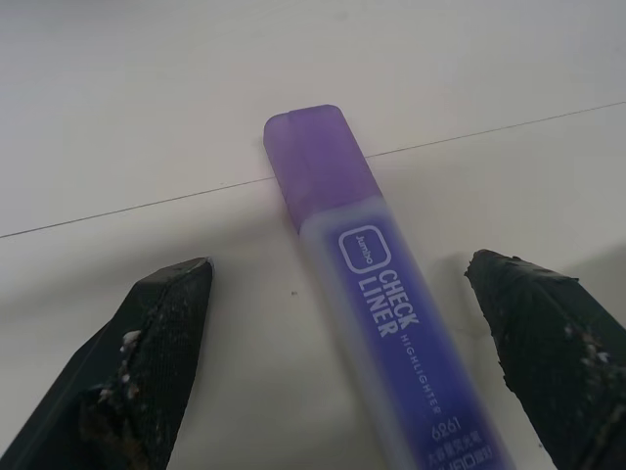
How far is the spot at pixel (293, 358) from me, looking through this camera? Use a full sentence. Along the camera's viewing axis, the spot at pixel (293, 358) is 10.1 cm out.
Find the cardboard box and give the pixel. I can't tell, because I don't see any cardboard box.
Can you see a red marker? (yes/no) No
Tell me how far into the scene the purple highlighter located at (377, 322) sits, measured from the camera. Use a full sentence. The purple highlighter located at (377, 322) appears at a camera distance of 9.1 cm.
